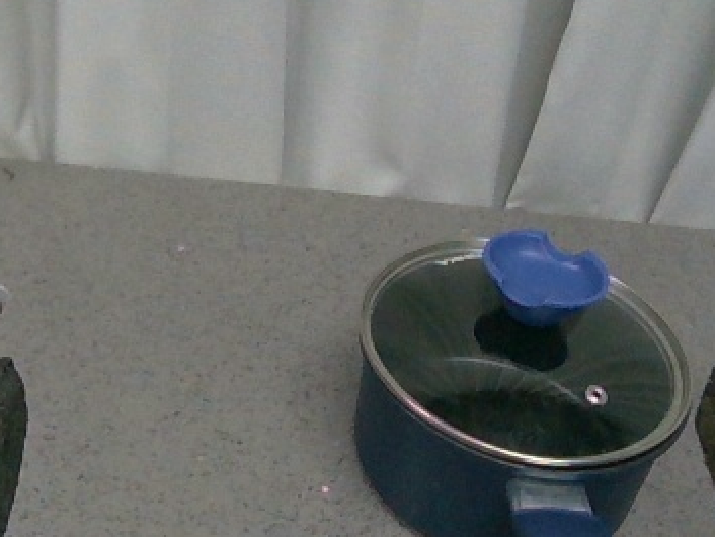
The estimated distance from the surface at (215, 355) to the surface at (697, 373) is 326 millimetres.
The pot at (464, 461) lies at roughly 380 millimetres from the camera.
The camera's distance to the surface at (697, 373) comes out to 572 millimetres.
